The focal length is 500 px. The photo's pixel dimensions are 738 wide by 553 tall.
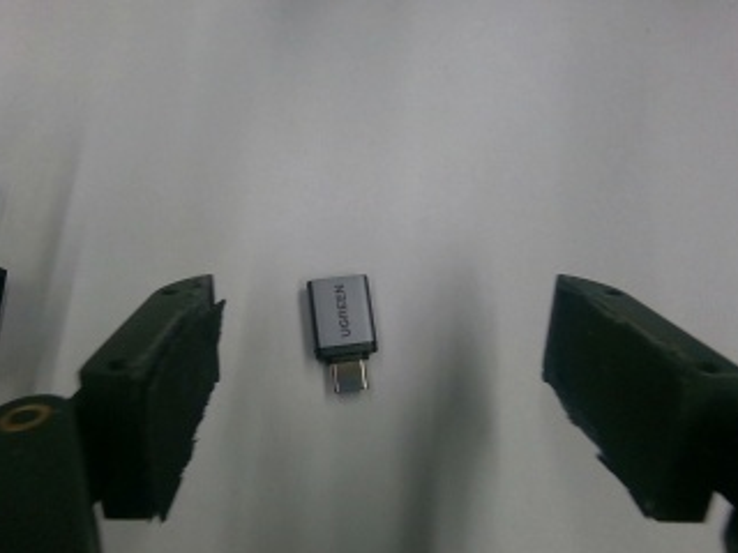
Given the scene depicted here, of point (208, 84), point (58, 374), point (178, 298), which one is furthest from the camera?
point (208, 84)

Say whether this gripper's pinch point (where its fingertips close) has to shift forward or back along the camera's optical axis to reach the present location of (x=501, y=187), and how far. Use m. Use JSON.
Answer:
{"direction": "forward", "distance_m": 0.023}

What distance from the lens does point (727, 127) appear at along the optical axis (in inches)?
5.96

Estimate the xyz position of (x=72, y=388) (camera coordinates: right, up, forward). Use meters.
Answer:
(-0.069, -0.026, 0.112)

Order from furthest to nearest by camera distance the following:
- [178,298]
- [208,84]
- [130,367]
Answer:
[208,84] > [178,298] > [130,367]

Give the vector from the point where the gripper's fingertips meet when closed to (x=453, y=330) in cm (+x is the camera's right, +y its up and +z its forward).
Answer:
(1.8, -0.6, 1.3)

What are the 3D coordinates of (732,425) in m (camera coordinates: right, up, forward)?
(0.046, -0.019, 0.066)

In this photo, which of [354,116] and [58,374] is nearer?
[58,374]

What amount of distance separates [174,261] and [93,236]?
0.021 m

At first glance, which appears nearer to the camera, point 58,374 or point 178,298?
point 178,298

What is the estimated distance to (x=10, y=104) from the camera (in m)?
0.126

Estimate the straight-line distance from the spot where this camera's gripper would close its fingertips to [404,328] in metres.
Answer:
0.014

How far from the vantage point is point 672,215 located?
0.467 ft

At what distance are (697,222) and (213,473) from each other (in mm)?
143

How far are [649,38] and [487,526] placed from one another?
147 millimetres

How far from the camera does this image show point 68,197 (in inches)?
4.80

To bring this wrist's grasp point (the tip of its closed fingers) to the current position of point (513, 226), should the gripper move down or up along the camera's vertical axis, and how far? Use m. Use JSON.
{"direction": "up", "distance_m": 0.021}

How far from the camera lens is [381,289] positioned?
127 millimetres

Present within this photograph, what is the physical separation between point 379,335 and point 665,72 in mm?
117

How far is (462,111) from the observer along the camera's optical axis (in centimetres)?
14.1

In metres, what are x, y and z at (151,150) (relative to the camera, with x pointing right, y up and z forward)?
(-0.057, 0.033, 0.127)

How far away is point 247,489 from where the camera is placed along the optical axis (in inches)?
4.41

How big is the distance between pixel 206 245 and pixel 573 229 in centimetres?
9.6

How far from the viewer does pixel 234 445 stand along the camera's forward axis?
0.373ft

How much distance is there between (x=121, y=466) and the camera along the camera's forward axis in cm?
6.3

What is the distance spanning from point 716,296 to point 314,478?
0.115 m

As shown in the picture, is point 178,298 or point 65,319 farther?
point 65,319
